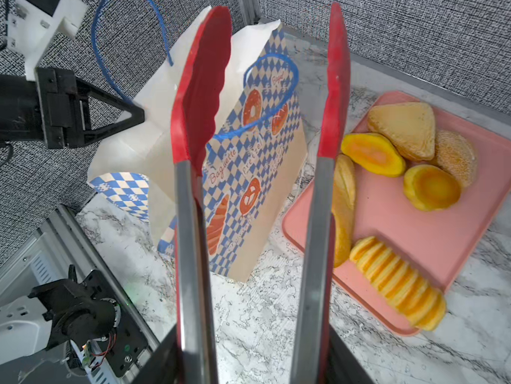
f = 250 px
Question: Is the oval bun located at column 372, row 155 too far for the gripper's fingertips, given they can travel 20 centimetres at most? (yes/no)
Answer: yes

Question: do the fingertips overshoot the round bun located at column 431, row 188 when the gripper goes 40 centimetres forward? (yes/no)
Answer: yes

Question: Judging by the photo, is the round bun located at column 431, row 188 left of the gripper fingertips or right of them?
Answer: right

